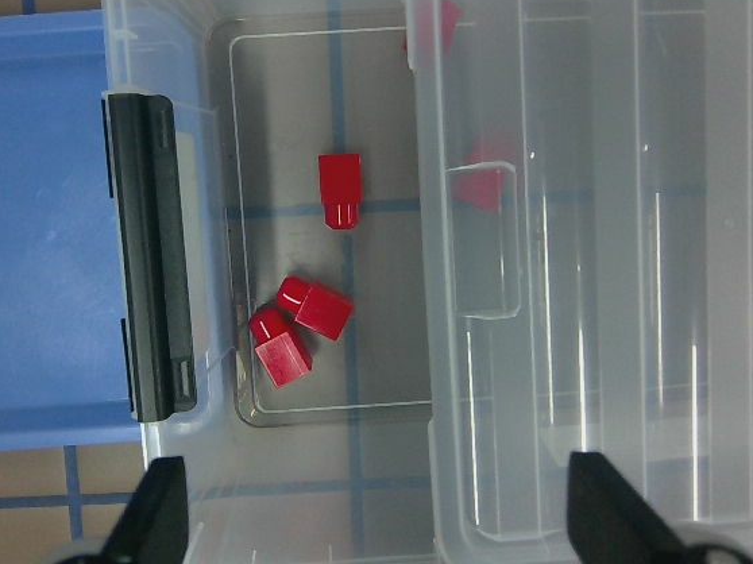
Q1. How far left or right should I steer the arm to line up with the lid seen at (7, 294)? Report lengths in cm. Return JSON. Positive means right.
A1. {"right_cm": -27.1}

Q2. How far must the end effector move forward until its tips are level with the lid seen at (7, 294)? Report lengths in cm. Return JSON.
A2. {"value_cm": 34.2}

